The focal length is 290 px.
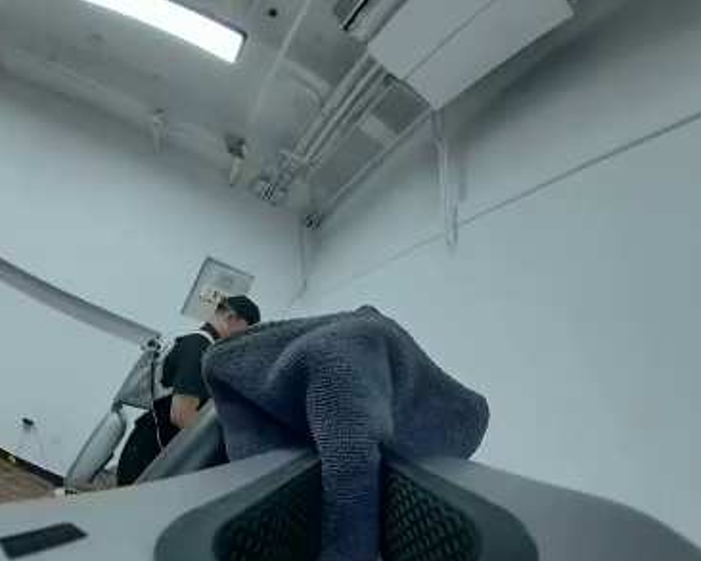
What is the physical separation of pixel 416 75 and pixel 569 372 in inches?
59.55

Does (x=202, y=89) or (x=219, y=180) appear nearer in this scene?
(x=202, y=89)

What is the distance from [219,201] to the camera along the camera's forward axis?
266.3 centimetres

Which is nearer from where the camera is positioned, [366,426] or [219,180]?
[366,426]

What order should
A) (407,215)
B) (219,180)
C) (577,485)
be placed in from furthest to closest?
(219,180) → (407,215) → (577,485)

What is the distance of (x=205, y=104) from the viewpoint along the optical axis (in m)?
2.248

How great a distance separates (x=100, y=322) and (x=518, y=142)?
10.031 ft

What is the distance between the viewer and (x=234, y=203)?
8.973 ft

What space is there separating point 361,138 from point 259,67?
3.161 feet

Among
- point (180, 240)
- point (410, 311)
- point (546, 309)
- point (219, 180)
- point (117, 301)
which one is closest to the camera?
point (546, 309)

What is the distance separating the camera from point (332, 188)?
2.736 metres

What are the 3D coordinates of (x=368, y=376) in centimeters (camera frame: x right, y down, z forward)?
(0.7, 3.4, 10.0)

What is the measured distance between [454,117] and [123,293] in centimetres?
281.6

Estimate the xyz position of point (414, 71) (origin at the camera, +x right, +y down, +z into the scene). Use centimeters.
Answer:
(33.0, -109.0, 133.3)

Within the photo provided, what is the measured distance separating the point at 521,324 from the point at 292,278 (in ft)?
7.595

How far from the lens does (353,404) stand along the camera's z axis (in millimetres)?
93

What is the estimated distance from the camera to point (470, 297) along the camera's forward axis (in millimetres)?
1023

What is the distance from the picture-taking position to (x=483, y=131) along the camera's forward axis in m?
1.406

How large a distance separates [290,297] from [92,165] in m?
2.300

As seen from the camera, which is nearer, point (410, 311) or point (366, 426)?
point (366, 426)

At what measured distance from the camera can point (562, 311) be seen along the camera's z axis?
700 mm

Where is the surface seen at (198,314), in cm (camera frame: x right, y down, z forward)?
(-130.6, 28.2, 230.9)

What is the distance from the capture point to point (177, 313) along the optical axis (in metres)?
2.224
